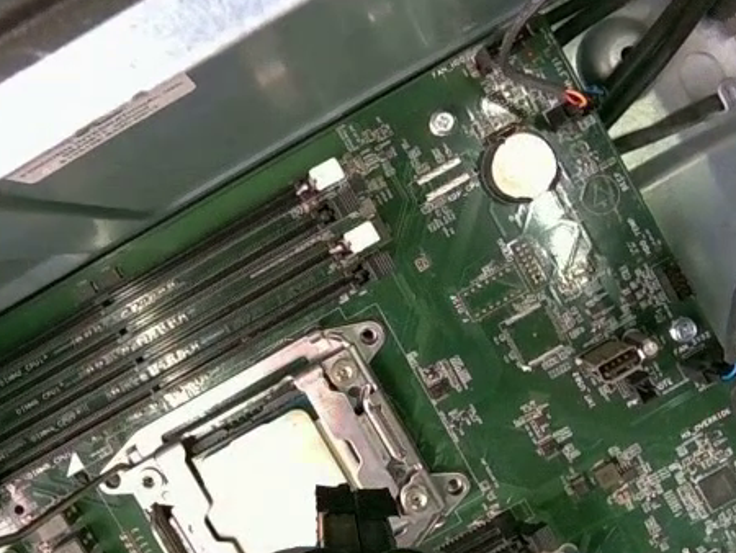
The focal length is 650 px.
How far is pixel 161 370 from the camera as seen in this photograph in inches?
7.87

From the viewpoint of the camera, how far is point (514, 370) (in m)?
0.211

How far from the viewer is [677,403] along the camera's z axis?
216mm

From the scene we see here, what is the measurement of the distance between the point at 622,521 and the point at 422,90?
15.2 cm

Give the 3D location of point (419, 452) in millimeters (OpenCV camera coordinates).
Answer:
(16, 56, 210)

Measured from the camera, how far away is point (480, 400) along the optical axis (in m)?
0.210

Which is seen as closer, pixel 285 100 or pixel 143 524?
pixel 285 100

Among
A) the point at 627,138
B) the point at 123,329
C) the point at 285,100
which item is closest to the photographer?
the point at 285,100

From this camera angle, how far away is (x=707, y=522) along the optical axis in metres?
0.220

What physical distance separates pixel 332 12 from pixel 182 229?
11.3 centimetres

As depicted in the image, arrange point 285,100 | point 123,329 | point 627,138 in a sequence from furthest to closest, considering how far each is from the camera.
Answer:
point 627,138
point 123,329
point 285,100

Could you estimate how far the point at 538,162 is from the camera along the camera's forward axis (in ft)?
0.659

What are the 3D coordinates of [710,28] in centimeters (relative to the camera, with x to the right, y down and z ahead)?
(11.6, -8.4, 22.6)

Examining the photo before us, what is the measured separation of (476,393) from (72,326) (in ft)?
0.424

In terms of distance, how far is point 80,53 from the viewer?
51 millimetres

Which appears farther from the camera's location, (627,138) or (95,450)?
(627,138)

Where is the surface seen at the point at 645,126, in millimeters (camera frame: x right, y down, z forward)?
(93, -51, 224)

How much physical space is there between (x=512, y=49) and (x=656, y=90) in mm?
65

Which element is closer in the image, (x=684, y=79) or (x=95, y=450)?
(x=95, y=450)

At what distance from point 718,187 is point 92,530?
23.7 centimetres

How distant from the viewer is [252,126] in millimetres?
152

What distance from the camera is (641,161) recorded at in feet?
0.738

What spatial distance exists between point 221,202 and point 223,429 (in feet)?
0.233
